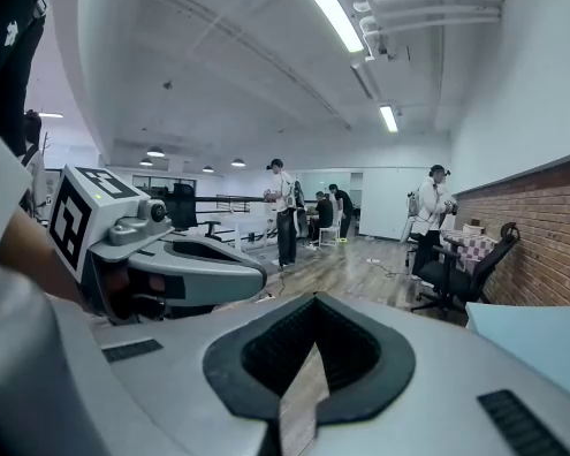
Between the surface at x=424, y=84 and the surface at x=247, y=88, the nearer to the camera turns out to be the surface at x=424, y=84.
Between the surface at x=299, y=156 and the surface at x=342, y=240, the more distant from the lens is the surface at x=299, y=156.
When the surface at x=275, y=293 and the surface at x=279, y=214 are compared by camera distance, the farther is the surface at x=279, y=214.
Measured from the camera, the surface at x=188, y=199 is 2.21 m away.
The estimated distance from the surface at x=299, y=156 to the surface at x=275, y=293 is 4.63 m.
